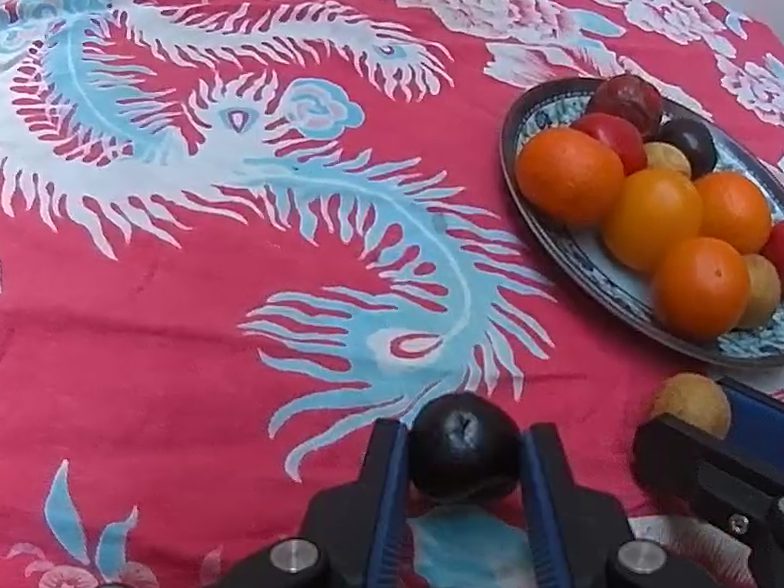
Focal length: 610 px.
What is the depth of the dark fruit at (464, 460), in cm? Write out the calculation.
Physical size ~ 2.3 cm
Opposite edges: (464, 392), (464, 502)
Size in pixels = 502 - 392 = 110 px
Depth = focal length * physical size / size in pixels = 610 * 2.3 / 110 = 12.8 cm
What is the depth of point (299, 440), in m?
0.137
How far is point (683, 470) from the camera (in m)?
0.136
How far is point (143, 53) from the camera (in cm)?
20.8
